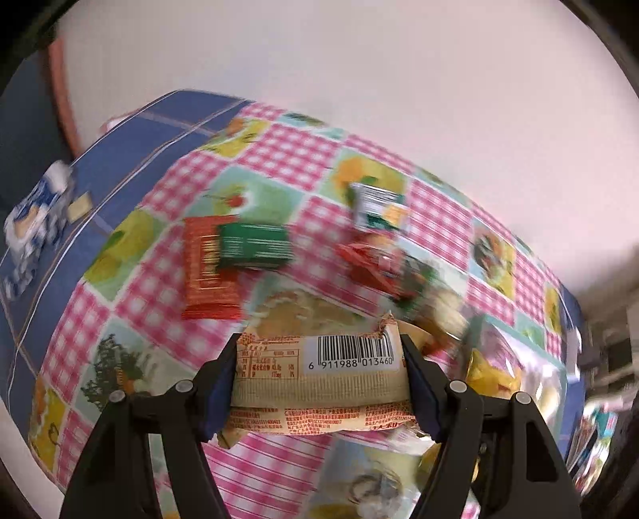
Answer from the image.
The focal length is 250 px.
Would you say pixel x=330, y=118 is behind pixel x=427, y=112, depth-wise, from the camera's view?
a) Yes
b) No
-> a
Which sits closer to the camera, pixel x=492, y=107 or pixel x=395, y=362, in this frame?
a) pixel x=492, y=107
b) pixel x=395, y=362
-> b
How far is pixel x=167, y=248 from pixel x=252, y=274?
a) 163 millimeters
b) 100 millimeters
-> b
the depth at pixel x=252, y=274?
a) 115 millimeters
b) 490 millimeters
c) 1010 millimeters
d) 238 millimeters
-> d
Which object has the greater depth, pixel x=427, y=260 or pixel x=167, y=248?
a) pixel x=167, y=248
b) pixel x=427, y=260
-> b
